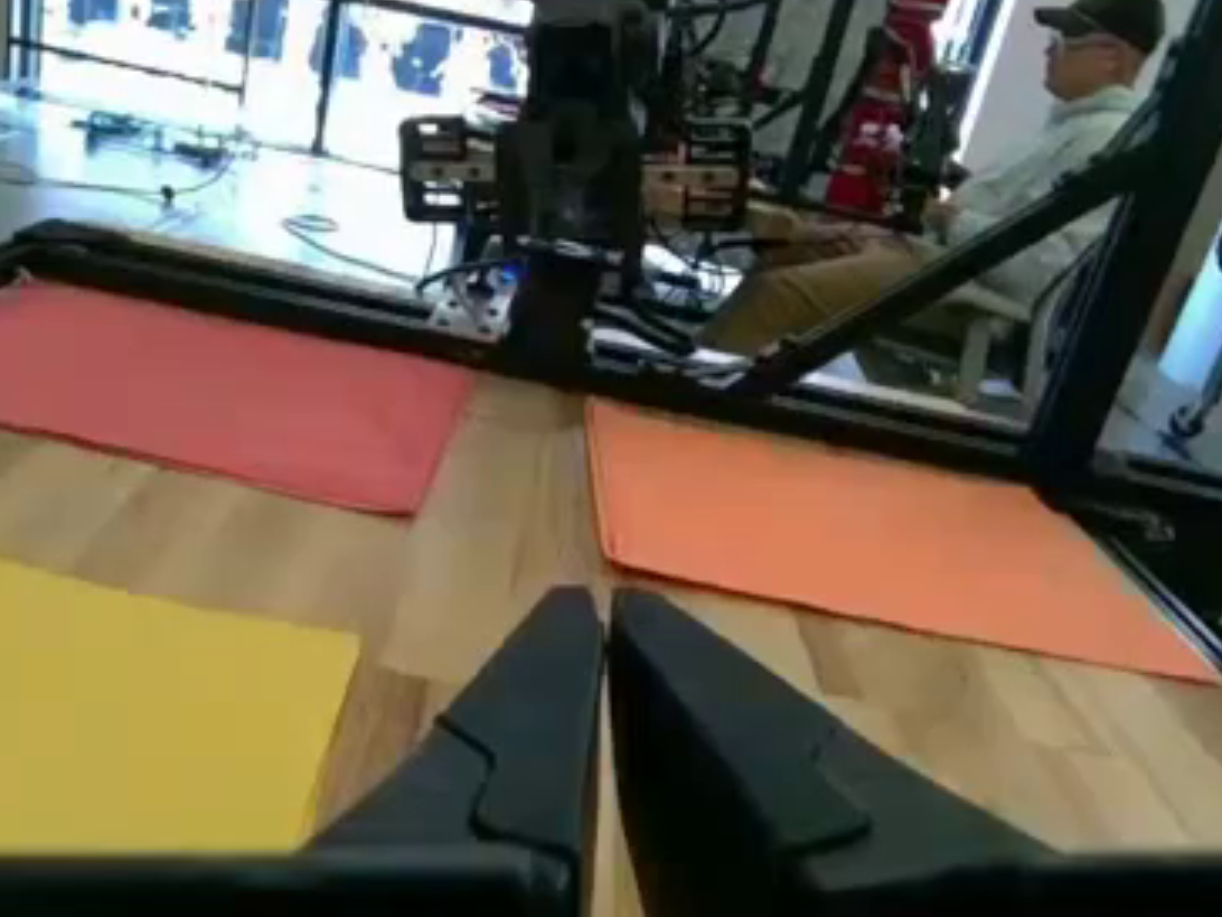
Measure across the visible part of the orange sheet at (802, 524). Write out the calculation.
Actual size: about 30.7 cm
Opposite edges: (597, 483), (1136, 592)
Size in the image = sqrt((1136 - 597)^2 + (592 - 483)^2) = 550 px
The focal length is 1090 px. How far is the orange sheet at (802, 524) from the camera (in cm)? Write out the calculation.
Depth = focal length * actual size / size in the image = 1090 * 30.7 / 550 = 60.8 cm
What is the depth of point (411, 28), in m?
3.95
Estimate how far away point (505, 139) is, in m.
0.58
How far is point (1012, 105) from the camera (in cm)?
369.5
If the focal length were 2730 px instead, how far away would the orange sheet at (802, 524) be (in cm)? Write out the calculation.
Depth = focal length * actual size / size in the image = 2730 * 30.7 / 550 = 152.4 cm
